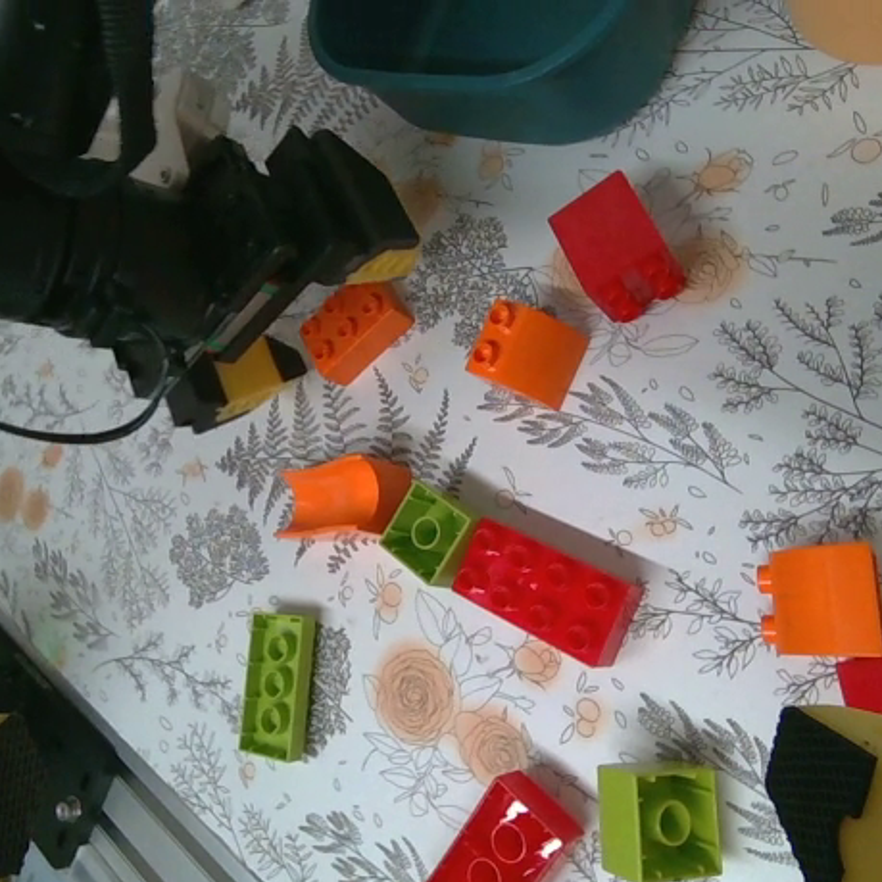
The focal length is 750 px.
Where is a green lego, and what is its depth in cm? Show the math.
Pixel: (658, 808)
Edges: (600, 826), (717, 821)
Size in pixels = √((717 − 600)² + (826 − 821)²) = 117 px
Physical size ≈ 3.7 cm
Depth = focal length × physical size / size in pixels = 750 × 3.7 / 117 = 23.7 cm
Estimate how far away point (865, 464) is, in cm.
23.9
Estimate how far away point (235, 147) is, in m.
0.270
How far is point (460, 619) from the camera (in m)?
0.309
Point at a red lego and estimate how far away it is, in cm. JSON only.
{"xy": [517, 834], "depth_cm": 25.6}
